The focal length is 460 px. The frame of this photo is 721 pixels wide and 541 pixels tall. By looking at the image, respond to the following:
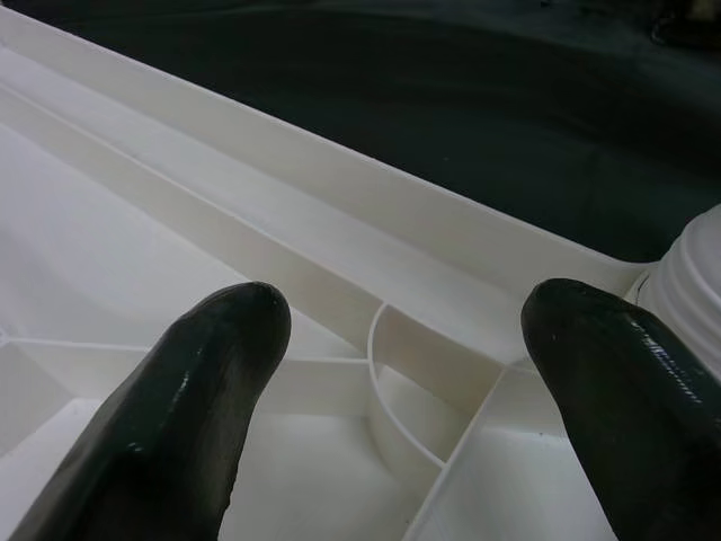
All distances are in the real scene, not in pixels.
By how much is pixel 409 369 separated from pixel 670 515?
0.092 meters

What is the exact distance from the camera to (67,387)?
5.66 inches

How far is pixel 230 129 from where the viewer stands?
0.233 metres

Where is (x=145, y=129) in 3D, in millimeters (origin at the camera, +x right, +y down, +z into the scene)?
(-122, -80, 255)

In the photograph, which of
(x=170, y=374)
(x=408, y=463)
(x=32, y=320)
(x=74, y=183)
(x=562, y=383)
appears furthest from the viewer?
(x=74, y=183)

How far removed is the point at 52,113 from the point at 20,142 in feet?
0.083

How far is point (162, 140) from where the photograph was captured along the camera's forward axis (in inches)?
9.80

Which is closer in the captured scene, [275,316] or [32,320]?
[275,316]

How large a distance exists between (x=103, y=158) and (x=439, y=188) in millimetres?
172

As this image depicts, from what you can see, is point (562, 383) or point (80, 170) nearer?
point (562, 383)

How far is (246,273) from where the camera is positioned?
7.38 inches

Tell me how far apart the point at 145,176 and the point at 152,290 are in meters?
0.064

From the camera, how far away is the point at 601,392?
0.072 meters

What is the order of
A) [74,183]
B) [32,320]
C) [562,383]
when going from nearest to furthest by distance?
[562,383]
[32,320]
[74,183]

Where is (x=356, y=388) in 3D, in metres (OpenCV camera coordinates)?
(-0.002, 0.034, 0.134)

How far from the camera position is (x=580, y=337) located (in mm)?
78

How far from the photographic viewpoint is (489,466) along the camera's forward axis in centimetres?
12.6

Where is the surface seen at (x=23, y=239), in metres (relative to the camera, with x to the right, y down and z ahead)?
(-0.153, -0.014, 0.204)

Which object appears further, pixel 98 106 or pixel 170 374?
pixel 98 106

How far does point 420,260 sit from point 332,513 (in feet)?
0.322

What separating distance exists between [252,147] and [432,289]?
0.394ft

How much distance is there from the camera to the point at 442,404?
14.3 cm

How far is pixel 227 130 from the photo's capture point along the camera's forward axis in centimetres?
23.4
